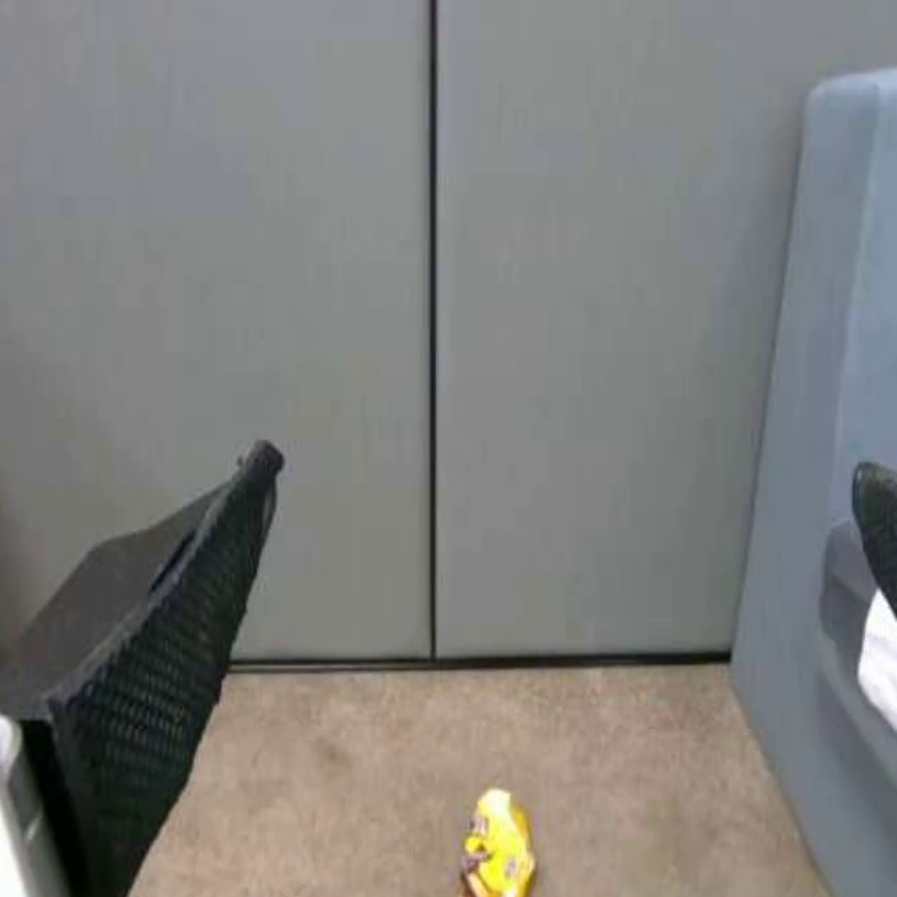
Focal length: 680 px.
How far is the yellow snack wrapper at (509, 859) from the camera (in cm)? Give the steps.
Physical span: about 7.0 cm
Endpoints: (463, 855), (535, 862)
Span in the image = sqrt((535 - 463)^2 + (862 - 855)^2) = 72 px
Depth = focal length * physical span / span in the image = 680 * 7.0 / 72 = 66.1 cm
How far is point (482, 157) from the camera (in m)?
0.731
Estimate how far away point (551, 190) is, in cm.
74.6
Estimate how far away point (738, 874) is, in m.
0.677
